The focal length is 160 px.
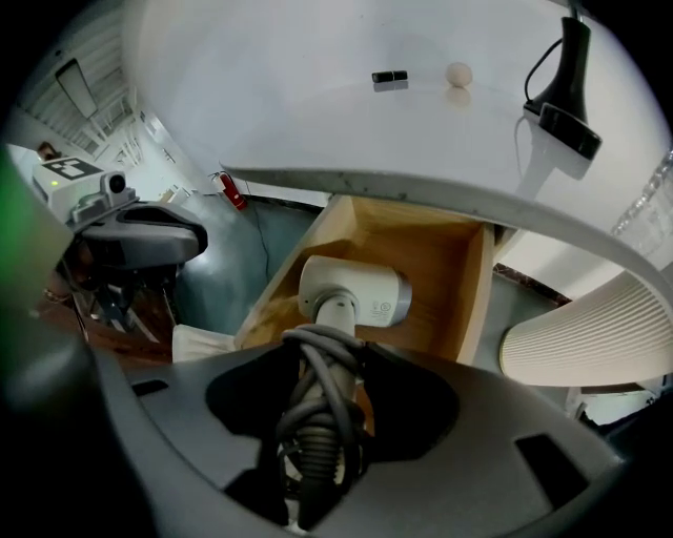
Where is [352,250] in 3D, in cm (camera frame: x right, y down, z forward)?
(3.2, -2.6, 29.4)

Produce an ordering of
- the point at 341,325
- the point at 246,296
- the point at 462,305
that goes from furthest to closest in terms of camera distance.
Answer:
the point at 246,296
the point at 462,305
the point at 341,325

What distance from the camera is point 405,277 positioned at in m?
0.148

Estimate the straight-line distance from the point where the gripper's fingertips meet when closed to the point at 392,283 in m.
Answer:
0.078

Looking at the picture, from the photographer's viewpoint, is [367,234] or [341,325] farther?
[367,234]

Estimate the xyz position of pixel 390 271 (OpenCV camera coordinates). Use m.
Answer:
(0.053, 0.007, 0.148)

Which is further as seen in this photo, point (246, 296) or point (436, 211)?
point (246, 296)

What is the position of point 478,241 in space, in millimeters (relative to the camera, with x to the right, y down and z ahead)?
(185, -30, 163)

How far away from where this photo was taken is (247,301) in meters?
1.063

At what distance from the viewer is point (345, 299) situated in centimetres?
13.2

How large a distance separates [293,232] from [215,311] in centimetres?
92.0

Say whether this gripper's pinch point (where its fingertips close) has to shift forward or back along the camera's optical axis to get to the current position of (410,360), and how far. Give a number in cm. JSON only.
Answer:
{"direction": "back", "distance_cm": 4.7}

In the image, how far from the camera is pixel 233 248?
1.383 m

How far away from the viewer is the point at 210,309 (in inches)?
43.08

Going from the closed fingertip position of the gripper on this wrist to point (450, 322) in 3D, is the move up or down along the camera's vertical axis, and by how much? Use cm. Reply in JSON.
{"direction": "down", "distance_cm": 2.7}

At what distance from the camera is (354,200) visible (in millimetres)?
246

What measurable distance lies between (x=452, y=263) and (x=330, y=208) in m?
0.220

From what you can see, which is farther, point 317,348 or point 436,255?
point 436,255

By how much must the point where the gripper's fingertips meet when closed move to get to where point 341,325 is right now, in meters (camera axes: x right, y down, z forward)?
(0.011, -0.008, 0.005)

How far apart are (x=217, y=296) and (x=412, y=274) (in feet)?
4.781

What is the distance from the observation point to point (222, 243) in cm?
147.5

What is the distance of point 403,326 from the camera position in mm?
229

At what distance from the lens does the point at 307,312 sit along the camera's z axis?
0.140 meters

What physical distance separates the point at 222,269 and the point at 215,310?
1.280 feet

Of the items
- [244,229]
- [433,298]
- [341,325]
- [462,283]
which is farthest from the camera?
[244,229]

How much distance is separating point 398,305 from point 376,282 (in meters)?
0.030

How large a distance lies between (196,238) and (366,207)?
23.1 cm
